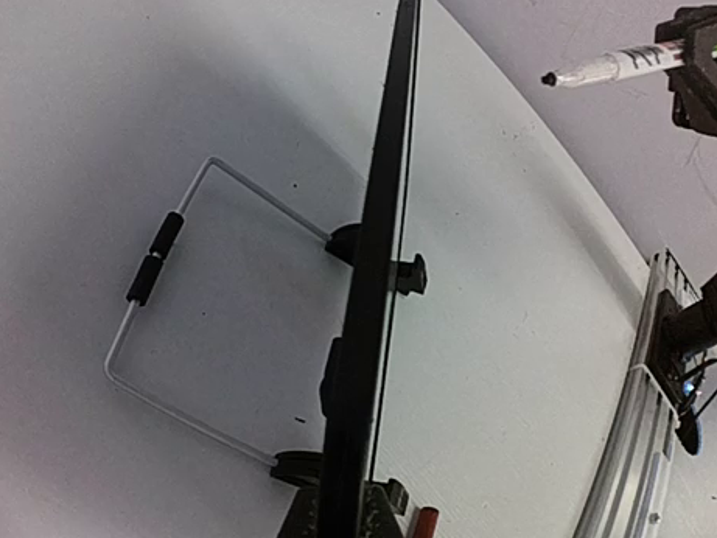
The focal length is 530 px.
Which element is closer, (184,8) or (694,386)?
(184,8)

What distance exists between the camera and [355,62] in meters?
0.495

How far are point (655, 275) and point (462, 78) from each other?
40.7 cm

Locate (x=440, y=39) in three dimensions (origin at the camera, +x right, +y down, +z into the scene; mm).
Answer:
(112, -305, 657)

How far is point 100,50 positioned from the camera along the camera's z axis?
31.3cm

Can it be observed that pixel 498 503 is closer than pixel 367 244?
No

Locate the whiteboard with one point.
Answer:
(386, 213)

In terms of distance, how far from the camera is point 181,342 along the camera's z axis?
10.23 inches

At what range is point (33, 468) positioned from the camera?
18.7 centimetres

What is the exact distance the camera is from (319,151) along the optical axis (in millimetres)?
397

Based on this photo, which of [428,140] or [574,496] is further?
[428,140]

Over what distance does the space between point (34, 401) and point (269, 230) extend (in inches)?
6.98

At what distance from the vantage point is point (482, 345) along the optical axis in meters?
0.399

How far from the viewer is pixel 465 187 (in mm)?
500

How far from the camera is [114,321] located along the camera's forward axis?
0.796 feet

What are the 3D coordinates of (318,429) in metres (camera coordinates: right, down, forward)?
(-0.022, 0.089, 0.283)

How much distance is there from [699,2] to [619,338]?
47.5cm

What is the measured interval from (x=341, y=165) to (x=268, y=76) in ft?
0.316
